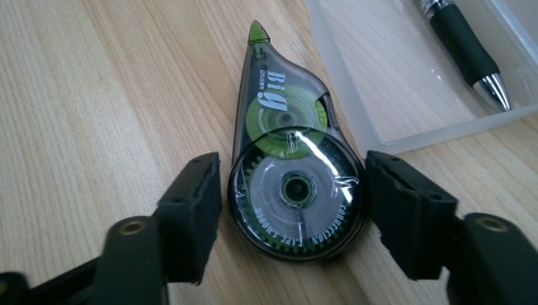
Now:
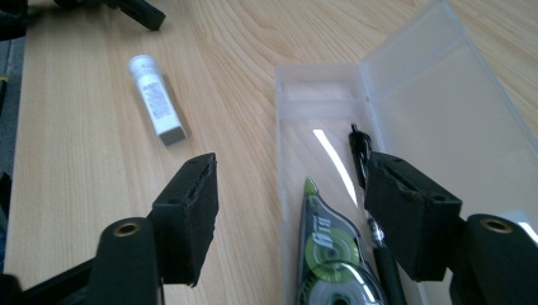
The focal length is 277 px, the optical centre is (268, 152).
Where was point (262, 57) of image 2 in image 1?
out of view
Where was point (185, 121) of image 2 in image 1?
out of view
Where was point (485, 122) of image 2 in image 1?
out of view
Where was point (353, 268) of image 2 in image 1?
moved
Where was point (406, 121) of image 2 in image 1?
out of view
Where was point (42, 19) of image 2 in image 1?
out of view
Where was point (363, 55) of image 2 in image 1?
out of view
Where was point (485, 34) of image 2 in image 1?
out of view
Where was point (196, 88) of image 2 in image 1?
out of view
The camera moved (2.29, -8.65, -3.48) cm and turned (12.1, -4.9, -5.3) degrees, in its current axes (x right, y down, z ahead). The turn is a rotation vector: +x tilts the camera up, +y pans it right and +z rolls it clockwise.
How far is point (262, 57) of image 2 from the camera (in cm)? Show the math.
Match in image 1: out of view, so can't triangulate
Depth by eye ≈ 27.2 cm
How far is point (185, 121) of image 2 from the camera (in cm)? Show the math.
Match in image 1: out of view, so can't triangulate
Depth by eye ≈ 23.4 cm
